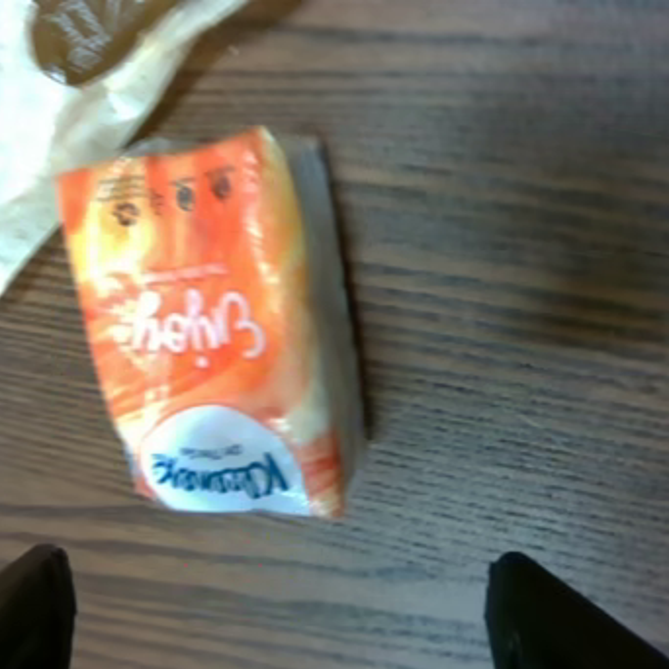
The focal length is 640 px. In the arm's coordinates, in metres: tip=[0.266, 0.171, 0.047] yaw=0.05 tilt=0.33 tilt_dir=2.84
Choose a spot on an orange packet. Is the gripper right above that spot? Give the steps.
Orange packet: pixel (198, 225)
Going straight down, the gripper lands at: (346, 480)
Error right in the image ≈ -0.030 m
Error up in the image ≈ 0.048 m
Image right, in the arm's axes = (cos(yaw), sin(yaw)) = (cos(0.05), sin(0.05)) = (0.999, 0.050)
Image up, in the arm's axes = (-sin(yaw), cos(yaw)) = (-0.050, 0.999)
Move = error right × image right + error up × image up = -0.030 × (0.999, 0.050) + 0.048 × (-0.050, 0.999) = (-0.032, 0.046) m
Goal = tip + move = (0.266, 0.171) + (-0.032, 0.046) = (0.234, 0.217) m
Length of the move = √((-0.032)² + 0.046²) = 0.056 m
Lined up (within 0.02 m)? 0.056 ≥ 0.02, so no
